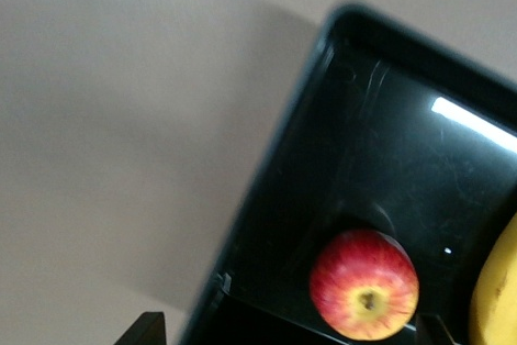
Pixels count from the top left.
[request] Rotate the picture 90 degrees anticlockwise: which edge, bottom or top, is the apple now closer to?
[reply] top
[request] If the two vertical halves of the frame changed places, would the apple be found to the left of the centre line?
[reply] yes
